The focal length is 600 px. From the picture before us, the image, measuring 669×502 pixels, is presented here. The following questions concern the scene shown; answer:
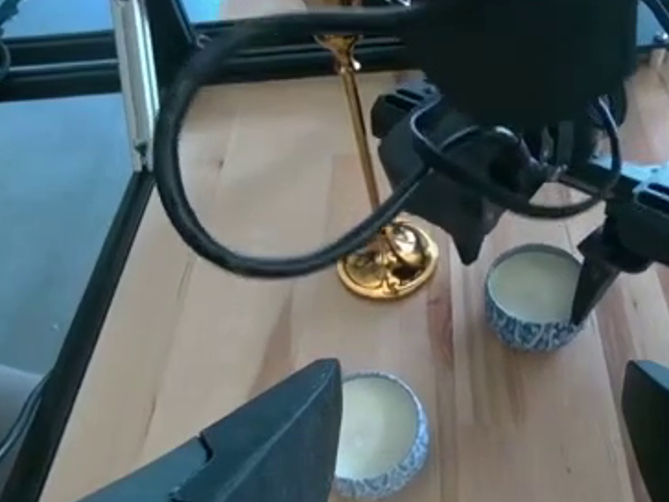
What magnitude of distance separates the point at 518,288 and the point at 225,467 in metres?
0.287

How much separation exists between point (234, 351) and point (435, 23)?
0.867 ft

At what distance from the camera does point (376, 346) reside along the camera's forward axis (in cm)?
36.0

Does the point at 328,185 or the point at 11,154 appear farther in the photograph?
the point at 11,154

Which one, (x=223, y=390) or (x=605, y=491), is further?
(x=223, y=390)

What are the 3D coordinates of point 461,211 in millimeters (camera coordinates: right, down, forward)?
(48, -15, 222)

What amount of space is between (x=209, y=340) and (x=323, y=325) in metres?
0.072

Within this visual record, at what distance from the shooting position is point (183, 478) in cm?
6.6

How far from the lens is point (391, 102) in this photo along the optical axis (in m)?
0.308

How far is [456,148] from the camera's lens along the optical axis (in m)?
0.216

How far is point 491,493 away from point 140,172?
1.199 ft

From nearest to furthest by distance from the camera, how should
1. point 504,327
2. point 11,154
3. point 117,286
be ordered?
point 504,327, point 117,286, point 11,154

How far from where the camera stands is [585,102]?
16.0 centimetres

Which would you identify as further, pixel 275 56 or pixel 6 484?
pixel 275 56

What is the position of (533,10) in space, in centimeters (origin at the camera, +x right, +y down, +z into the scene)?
(5.1, -6.2, 15.0)

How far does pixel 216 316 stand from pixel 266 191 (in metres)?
0.113

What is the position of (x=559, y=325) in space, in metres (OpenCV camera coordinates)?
(0.120, 0.040, 0.303)

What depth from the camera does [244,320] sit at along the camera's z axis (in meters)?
0.393

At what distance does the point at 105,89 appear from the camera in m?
0.582

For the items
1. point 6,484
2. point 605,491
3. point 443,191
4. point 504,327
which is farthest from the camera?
point 6,484

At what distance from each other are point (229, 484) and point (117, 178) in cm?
47.2

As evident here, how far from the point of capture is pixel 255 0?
0.632m

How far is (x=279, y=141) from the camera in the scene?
1.644 ft
